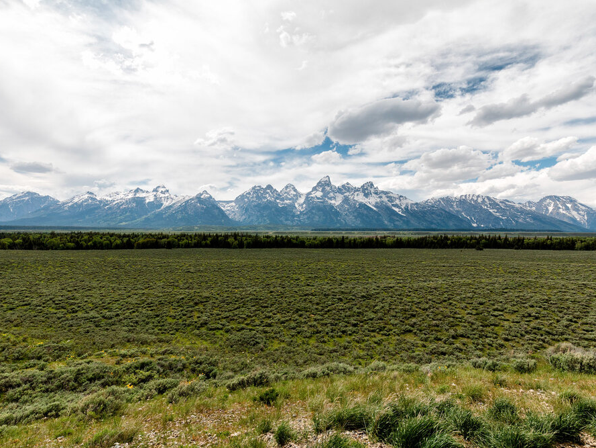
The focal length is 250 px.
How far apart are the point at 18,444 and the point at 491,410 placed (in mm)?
13627

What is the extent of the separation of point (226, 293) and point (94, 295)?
52.4 feet

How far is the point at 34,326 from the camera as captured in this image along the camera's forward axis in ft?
68.6

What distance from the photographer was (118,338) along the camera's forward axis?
18.9m

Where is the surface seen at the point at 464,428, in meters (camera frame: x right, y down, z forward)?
(4.39, 5.40, 6.44)

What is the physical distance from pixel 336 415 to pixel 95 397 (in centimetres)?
906

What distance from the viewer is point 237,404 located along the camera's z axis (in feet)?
29.9

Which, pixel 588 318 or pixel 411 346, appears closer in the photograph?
pixel 411 346

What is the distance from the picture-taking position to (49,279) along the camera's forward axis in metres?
40.1

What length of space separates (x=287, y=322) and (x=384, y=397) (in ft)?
50.5

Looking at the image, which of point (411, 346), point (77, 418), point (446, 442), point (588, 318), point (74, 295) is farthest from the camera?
point (74, 295)

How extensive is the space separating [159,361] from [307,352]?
943 cm

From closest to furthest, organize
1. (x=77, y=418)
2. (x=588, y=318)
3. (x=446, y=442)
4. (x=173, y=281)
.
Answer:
(x=446, y=442) < (x=77, y=418) < (x=588, y=318) < (x=173, y=281)

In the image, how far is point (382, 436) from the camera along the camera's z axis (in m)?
6.32

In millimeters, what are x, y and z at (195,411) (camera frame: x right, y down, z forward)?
(-3558, 6553, 8564)

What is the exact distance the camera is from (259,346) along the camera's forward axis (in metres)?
18.3

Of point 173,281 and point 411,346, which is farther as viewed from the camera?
point 173,281

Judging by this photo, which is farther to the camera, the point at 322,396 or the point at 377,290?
the point at 377,290

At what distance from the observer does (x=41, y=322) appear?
2197 cm

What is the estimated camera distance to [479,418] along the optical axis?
22.2 ft

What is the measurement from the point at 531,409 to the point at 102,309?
32.8 meters

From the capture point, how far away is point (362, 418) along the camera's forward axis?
22.7 feet

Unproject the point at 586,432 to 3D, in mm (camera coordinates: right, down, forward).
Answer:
(7298, 5283, 6167)
